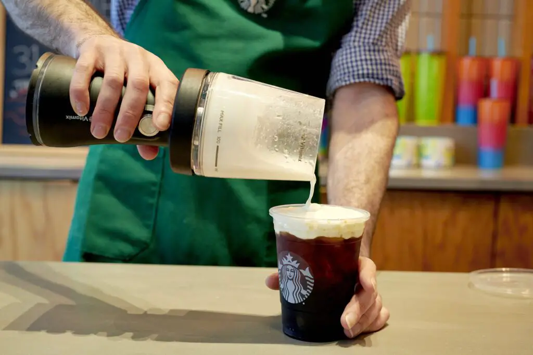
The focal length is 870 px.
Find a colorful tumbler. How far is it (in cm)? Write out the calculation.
Pixel: (429, 88)
Edge pixels: (426, 125), (431, 52)
Apparent span = sqrt((431 - 426)^2 + (125 - 52)^2) = 73 px
True span ≈ 16.6 cm
Depth = focal length * true span / apparent span = 870 * 16.6 / 73 = 197.8 cm
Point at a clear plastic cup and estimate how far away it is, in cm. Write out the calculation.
Pixel: (316, 266)
Edge pixels: (312, 341), (320, 204)
Apparent span = sqrt((320 - 312)^2 + (341 - 204)^2) = 137 px
True span ≈ 12.9 cm
Depth = focal length * true span / apparent span = 870 * 12.9 / 137 = 81.9 cm
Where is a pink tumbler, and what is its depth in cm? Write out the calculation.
Pixel: (492, 131)
Edge pixels: (489, 168), (494, 98)
Apparent span = sqrt((494 - 489)^2 + (168 - 98)^2) = 70 px
True span ≈ 15.4 cm
Depth = focal length * true span / apparent span = 870 * 15.4 / 70 = 191.4 cm
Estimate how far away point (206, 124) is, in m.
0.804
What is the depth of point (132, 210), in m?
1.117
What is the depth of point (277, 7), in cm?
110.7
